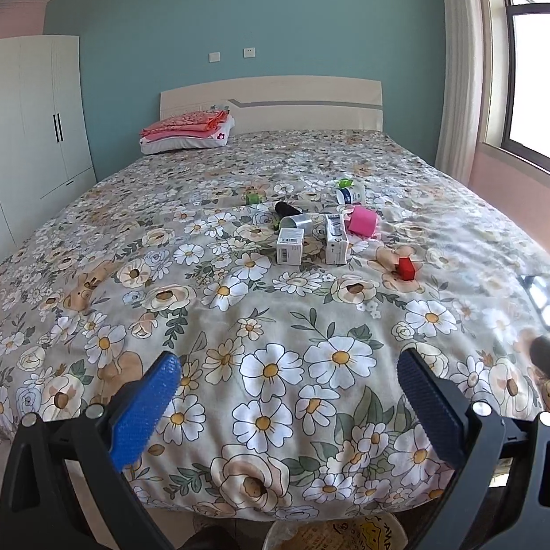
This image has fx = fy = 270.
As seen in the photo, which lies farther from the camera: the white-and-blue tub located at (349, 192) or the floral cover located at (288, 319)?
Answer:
the white-and-blue tub
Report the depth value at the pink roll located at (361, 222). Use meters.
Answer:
0.550 meters
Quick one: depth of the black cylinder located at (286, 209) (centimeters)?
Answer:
61.3 centimeters
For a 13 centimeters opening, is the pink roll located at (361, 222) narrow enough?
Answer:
yes
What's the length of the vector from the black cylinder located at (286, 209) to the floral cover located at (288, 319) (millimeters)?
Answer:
333 millimeters
